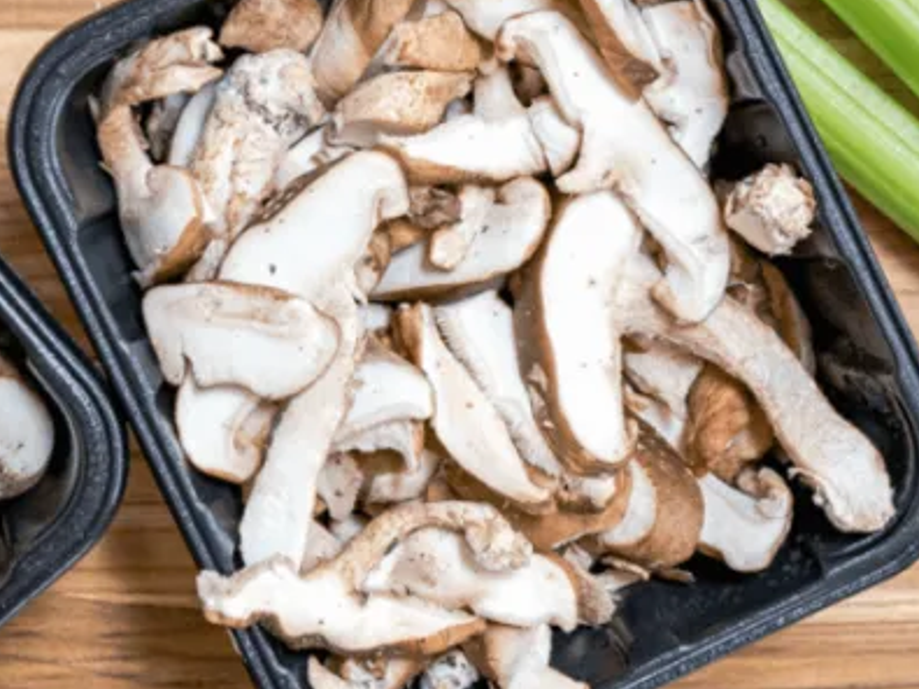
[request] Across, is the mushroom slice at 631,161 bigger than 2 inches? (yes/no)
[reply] no
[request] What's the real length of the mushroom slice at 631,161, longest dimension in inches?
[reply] 2.3 inches
